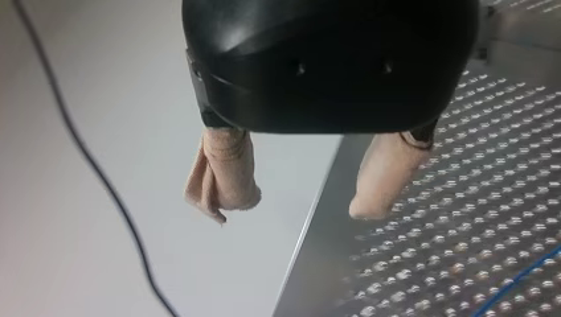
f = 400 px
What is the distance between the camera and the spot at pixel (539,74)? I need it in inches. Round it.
The camera is 18in from the spot at pixel (539,74).

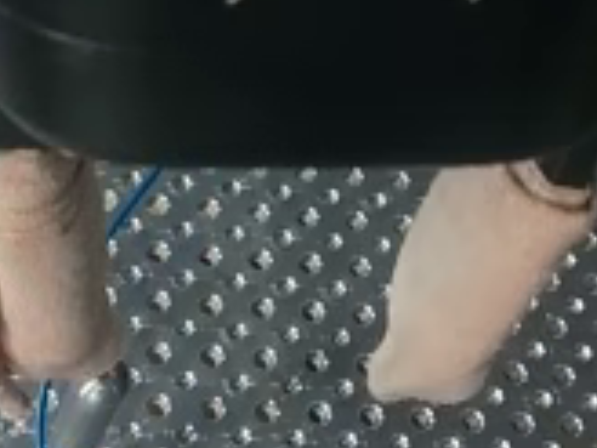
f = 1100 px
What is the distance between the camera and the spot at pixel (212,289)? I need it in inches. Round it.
The camera is 16in from the spot at pixel (212,289).

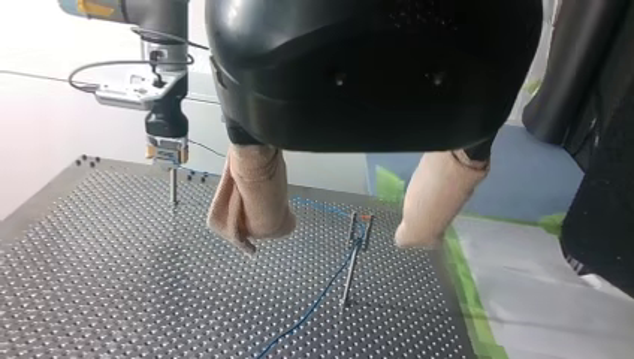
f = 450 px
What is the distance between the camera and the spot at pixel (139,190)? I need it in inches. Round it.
The camera is 37in from the spot at pixel (139,190).

